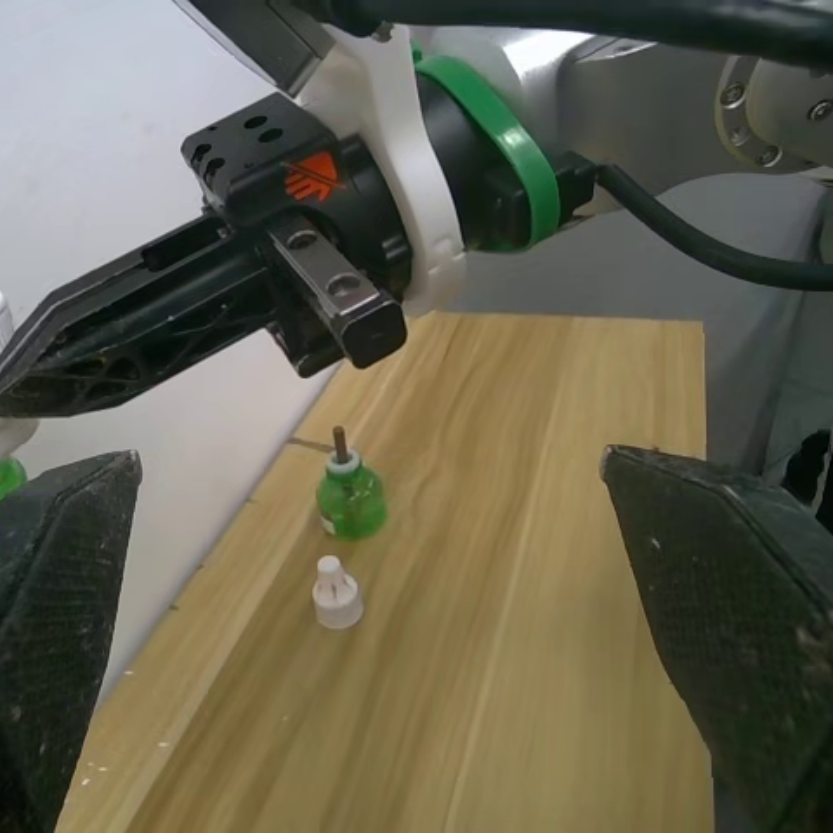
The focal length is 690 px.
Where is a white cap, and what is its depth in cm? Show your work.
Pixel: (339, 603)
Edge pixels: (337, 559), (337, 629)
Size in the image = 629 - 559 = 70 px
Physical size ~ 3.9 cm
Depth = focal length * physical size / size in the image = 690 * 3.9 / 70 = 38.4 cm
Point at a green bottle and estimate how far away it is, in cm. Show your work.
Pixel: (349, 493)
Edge pixels: (352, 450), (352, 538)
Size in the image = 538 - 450 = 88 px
Physical size ~ 5.7 cm
Depth = focal length * physical size / size in the image = 690 * 5.7 / 88 = 44.7 cm
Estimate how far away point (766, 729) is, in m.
0.067
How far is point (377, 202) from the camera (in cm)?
15.6
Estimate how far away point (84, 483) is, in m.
0.083
